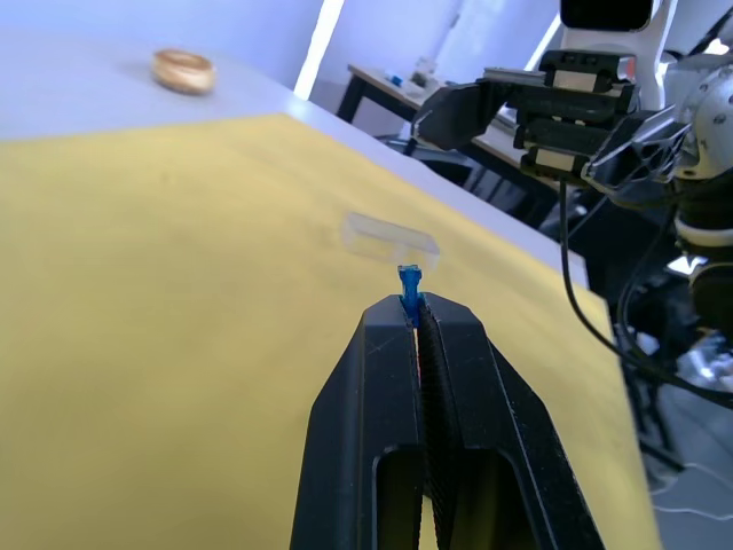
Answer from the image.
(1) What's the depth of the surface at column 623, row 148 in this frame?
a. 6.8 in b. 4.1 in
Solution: a
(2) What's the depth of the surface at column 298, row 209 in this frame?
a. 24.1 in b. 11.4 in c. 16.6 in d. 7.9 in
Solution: c
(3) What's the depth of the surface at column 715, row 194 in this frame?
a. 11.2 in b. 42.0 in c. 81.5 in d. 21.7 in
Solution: a
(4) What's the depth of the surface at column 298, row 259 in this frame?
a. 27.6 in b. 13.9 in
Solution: b
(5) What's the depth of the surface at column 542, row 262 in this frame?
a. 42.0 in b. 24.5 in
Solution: b
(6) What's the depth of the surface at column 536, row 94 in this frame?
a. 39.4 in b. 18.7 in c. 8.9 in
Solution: c
